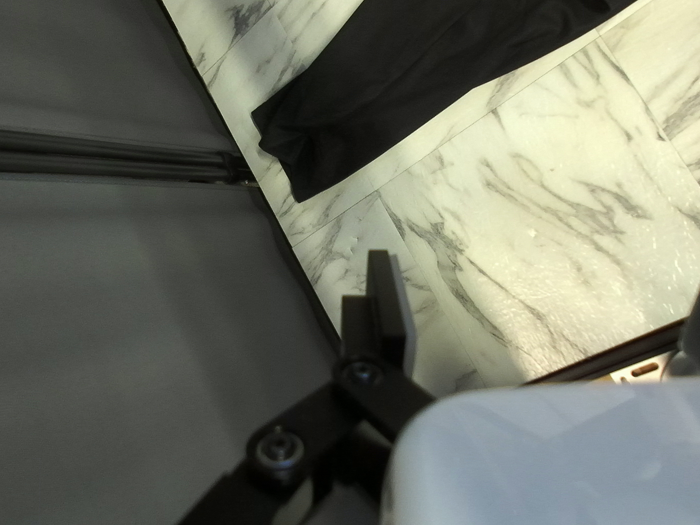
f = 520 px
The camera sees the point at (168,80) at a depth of 31 in.
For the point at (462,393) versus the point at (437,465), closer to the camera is the point at (437,465).
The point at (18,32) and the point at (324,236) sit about 17 in from each other.
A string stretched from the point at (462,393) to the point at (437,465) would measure 26 in.
